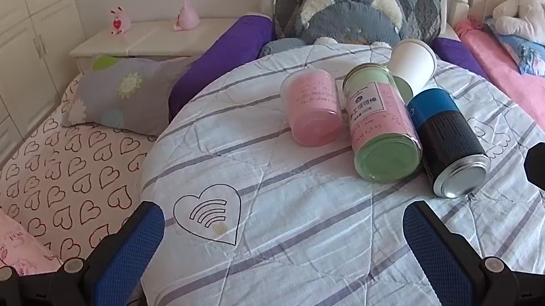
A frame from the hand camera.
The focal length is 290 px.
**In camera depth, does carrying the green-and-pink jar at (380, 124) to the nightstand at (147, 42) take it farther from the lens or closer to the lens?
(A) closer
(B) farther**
B

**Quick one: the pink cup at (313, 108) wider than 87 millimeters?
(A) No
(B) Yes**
A

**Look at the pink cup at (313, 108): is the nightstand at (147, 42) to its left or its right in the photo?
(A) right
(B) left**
B

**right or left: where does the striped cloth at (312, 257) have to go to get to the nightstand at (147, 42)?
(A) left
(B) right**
A

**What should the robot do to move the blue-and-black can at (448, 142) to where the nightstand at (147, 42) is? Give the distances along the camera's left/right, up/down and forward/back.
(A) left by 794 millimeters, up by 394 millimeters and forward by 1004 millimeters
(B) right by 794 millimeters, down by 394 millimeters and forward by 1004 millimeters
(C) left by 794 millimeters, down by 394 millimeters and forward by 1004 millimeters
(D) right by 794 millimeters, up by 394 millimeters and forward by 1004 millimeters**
A

